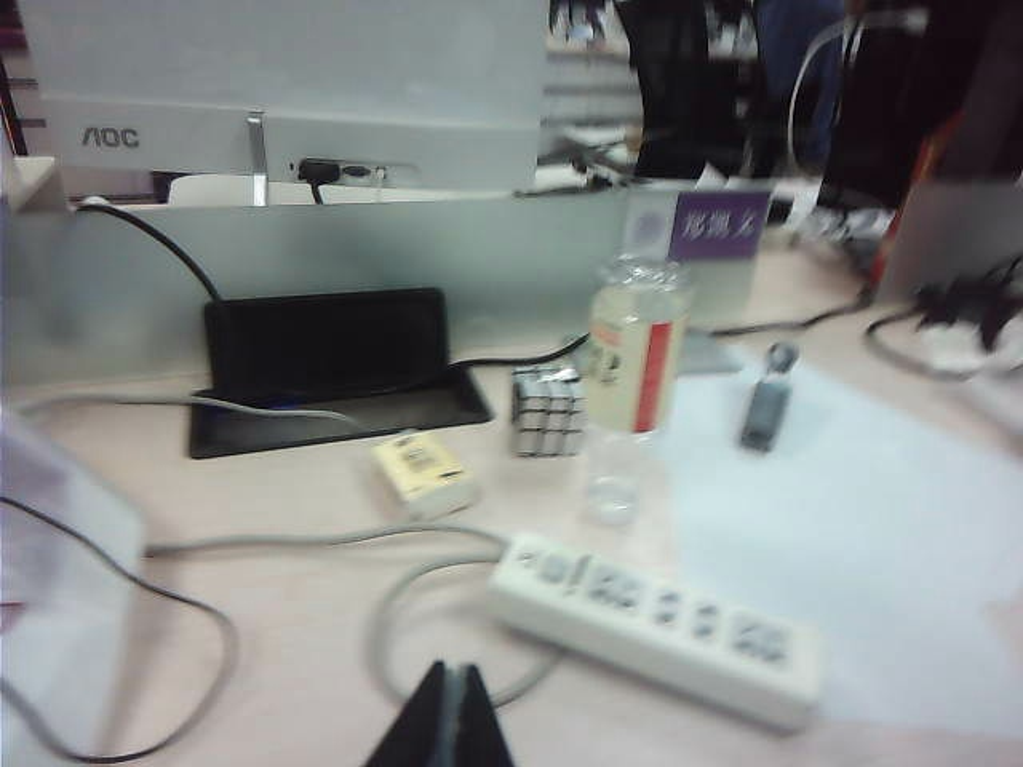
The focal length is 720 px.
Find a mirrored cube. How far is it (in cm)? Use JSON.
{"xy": [547, 409], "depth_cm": 60.8}
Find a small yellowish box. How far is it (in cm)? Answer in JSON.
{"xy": [419, 473], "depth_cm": 54.9}
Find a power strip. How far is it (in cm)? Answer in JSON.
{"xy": [656, 617], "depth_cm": 42.8}
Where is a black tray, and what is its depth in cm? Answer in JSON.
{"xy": [328, 376], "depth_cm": 70.1}
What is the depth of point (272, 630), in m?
0.449
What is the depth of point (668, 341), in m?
0.471
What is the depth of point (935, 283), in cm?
100.7
